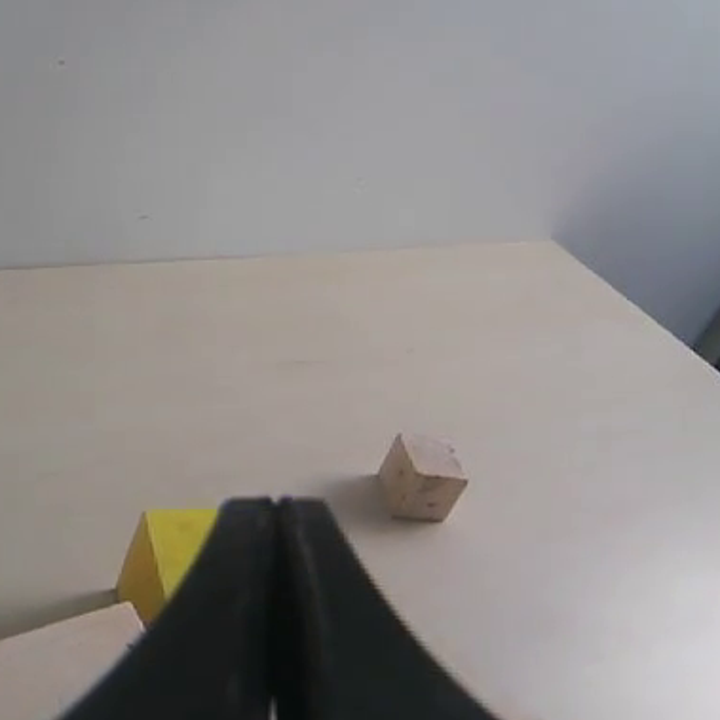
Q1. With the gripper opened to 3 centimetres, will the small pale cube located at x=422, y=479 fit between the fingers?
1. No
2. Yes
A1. 1

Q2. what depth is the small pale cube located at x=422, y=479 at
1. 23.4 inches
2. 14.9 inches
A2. 1

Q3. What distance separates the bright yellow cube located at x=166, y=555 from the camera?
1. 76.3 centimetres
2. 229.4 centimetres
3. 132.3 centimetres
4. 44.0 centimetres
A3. 4

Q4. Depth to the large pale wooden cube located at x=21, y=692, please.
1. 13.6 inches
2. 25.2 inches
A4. 1

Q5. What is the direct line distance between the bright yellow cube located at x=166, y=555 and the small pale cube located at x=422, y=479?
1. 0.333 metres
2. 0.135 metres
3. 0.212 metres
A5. 3

